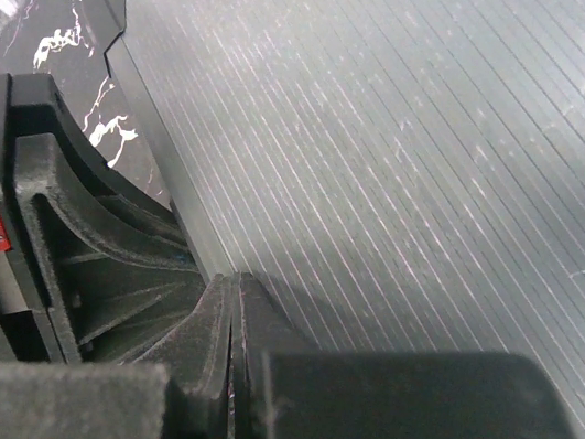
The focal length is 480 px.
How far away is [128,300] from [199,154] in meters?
0.060

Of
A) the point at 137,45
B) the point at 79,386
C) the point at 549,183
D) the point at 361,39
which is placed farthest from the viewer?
the point at 137,45

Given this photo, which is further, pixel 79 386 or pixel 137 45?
pixel 137 45

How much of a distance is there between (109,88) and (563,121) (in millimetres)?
304

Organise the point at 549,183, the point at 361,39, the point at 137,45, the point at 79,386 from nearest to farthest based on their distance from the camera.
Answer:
the point at 79,386 < the point at 549,183 < the point at 361,39 < the point at 137,45

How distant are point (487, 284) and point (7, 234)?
0.391ft

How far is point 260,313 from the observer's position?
105mm

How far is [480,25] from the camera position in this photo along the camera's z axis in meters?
0.117

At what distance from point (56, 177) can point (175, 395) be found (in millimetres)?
97

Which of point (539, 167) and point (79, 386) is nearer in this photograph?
point (79, 386)

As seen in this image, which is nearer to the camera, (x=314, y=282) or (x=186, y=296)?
(x=314, y=282)

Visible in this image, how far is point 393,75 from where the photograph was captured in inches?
5.02

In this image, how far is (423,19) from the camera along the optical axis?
12.3cm

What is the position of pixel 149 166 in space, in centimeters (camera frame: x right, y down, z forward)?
(-9.7, -3.6, 31.4)

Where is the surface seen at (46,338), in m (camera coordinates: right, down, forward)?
(-0.080, 0.039, 0.147)

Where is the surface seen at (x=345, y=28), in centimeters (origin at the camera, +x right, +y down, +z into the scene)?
(1.4, -5.3, 13.4)

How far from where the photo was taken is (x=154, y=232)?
0.177 metres

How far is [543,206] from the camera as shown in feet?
0.365

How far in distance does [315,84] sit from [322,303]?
0.063m

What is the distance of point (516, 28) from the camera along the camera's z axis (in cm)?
11.3

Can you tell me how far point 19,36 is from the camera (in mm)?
394

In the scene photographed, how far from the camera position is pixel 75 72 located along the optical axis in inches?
13.93

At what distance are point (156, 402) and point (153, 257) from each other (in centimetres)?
12.9
